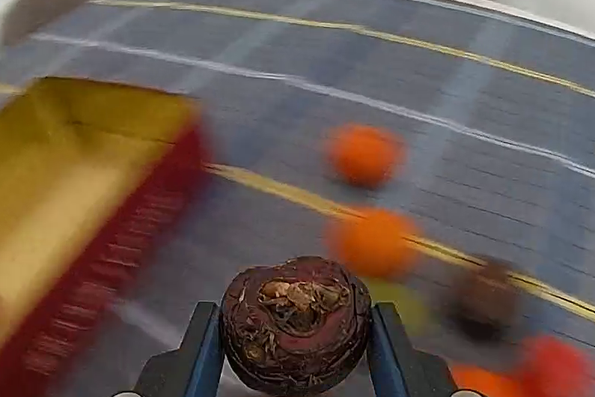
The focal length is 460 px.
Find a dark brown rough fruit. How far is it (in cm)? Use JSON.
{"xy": [295, 323], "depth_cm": 10.2}
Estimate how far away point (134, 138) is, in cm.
32.5
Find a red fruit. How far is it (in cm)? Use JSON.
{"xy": [557, 374], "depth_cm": 15.0}
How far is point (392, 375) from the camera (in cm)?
8.6
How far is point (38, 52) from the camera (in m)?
0.487
